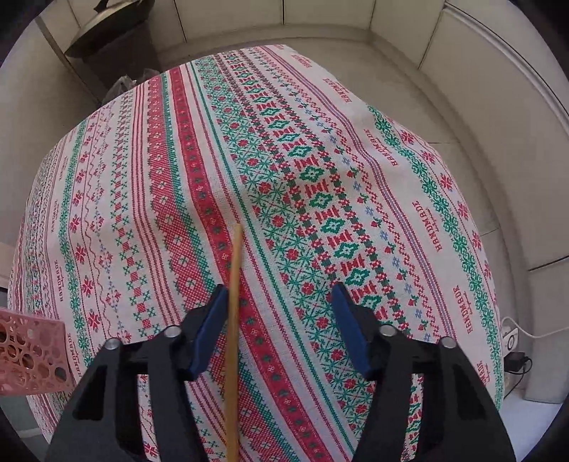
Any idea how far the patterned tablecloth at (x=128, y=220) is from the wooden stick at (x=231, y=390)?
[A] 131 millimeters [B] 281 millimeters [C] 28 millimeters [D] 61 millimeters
A
